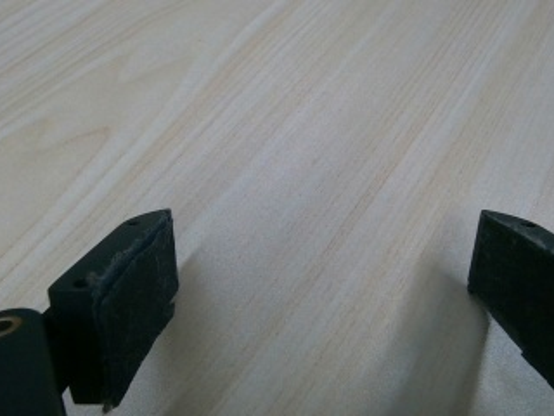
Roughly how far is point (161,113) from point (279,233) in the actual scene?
Approximately 2.5 in.
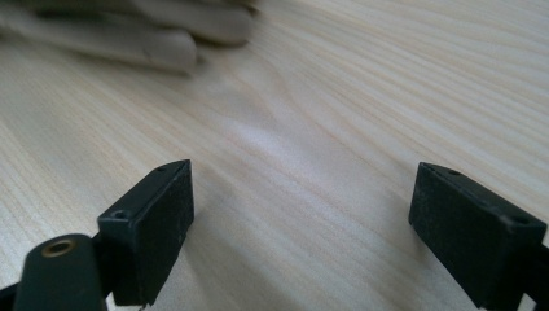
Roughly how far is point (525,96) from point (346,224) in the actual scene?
Approximately 4.3 in.
